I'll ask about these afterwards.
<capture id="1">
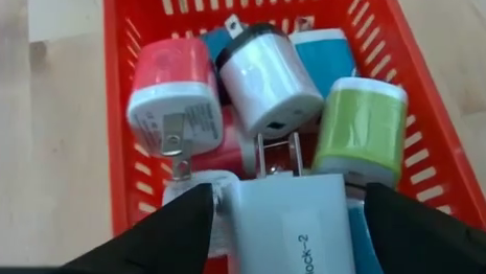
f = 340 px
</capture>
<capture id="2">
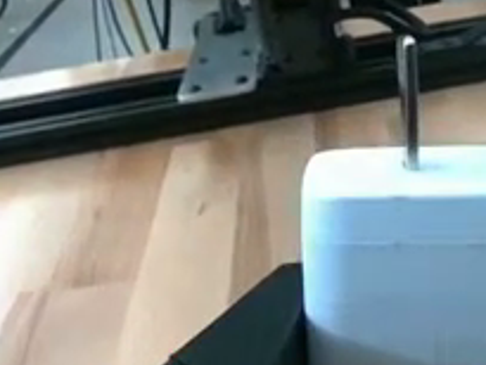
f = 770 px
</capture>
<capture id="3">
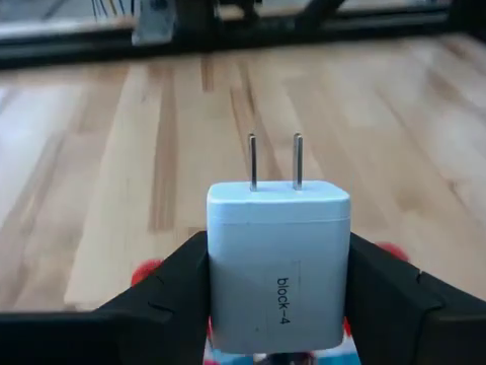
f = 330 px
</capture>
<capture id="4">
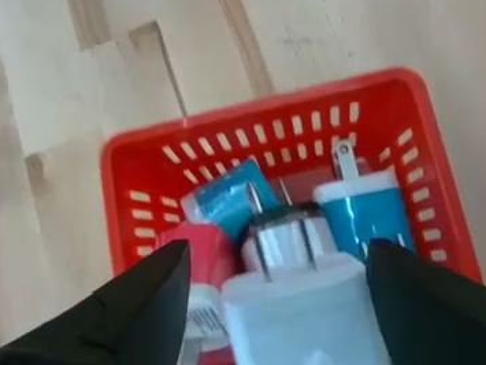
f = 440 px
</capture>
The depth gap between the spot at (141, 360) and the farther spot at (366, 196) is eight centimetres.
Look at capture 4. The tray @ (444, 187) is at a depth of fourteen centimetres.
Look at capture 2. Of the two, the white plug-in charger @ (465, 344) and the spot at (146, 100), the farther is the spot at (146, 100).
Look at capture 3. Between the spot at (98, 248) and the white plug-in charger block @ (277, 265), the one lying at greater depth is the spot at (98, 248).
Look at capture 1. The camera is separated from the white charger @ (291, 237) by nine centimetres.
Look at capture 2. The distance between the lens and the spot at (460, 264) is eight centimetres.
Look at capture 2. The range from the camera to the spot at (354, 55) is forty-nine centimetres.
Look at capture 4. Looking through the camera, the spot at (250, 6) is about twenty-one centimetres away.
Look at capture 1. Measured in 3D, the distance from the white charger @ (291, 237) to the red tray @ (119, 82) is seven centimetres.
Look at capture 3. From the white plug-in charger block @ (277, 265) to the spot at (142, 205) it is seventeen centimetres.
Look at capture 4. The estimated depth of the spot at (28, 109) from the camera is twenty-two centimetres.
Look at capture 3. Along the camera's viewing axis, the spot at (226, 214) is eight centimetres out.
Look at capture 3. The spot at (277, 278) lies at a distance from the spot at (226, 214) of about two centimetres.
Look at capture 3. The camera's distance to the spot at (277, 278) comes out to eight centimetres.
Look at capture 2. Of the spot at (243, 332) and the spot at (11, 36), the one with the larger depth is the spot at (11, 36).
